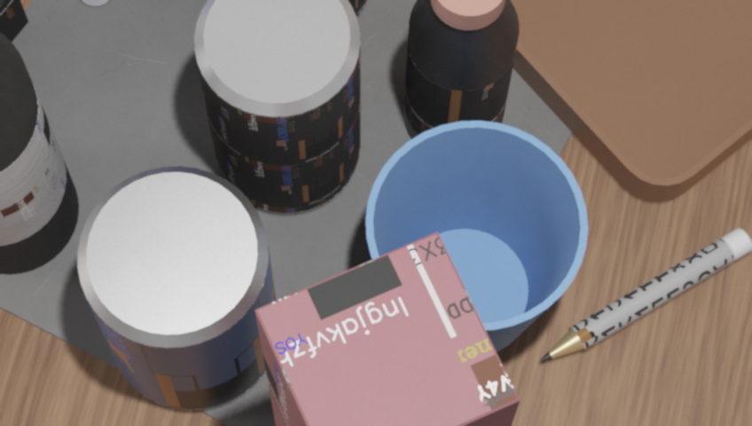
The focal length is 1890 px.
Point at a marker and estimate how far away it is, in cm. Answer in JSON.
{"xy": [653, 294], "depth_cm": 83.0}
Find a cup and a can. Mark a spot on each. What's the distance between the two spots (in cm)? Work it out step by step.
Cup: pixel (486, 216), depth ≈ 83.2 cm
Can: pixel (282, 97), depth ≈ 73.8 cm
Offset across the image ≈ 9.7 cm
Depth offset = 83.2 − 73.8 = 9.4 cm
Total distance = √(offset across the image² + depth offset²) = √(9.7² + 9.4²) = 13.5 cm
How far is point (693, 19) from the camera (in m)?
0.882
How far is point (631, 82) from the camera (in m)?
0.871
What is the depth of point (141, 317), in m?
0.720
